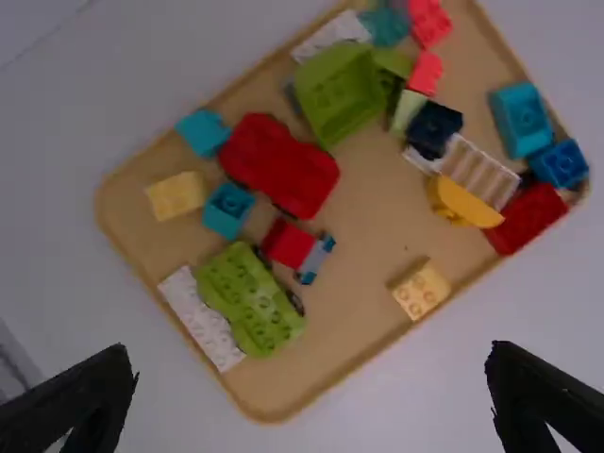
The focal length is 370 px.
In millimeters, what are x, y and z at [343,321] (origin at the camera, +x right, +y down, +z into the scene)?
(30, 82, 333)

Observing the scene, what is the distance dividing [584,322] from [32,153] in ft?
1.732

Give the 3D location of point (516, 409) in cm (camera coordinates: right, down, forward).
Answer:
(4.7, 4.1, 8.3)

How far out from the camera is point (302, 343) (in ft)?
1.093

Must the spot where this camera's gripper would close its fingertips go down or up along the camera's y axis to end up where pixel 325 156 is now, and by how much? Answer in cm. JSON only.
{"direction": "up", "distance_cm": 9.5}

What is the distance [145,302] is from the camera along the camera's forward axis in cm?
33.3

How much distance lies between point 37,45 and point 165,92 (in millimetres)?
121

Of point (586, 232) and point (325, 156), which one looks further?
point (586, 232)

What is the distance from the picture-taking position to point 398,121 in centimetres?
29.7

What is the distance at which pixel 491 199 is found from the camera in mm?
316

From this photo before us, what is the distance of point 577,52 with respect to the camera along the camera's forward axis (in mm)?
332

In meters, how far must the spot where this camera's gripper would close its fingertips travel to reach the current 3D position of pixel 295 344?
0.249

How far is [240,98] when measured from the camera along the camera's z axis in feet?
1.068

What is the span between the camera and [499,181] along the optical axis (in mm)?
319

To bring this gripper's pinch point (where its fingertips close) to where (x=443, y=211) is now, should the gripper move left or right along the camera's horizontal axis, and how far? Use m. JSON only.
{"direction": "right", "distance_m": 0.113}

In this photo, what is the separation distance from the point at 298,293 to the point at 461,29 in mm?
278

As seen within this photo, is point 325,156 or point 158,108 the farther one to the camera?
point 158,108

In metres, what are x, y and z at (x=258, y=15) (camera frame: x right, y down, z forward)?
(-0.046, -0.191, 0.326)

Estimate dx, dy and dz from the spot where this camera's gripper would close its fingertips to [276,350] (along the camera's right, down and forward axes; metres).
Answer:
(-0.029, 0.068, 0.219)

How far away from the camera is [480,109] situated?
0.329 metres

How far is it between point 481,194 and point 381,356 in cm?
16.9

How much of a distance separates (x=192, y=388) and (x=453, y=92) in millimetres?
357

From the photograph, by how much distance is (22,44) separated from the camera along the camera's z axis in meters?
0.318

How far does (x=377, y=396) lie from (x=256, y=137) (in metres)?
0.256
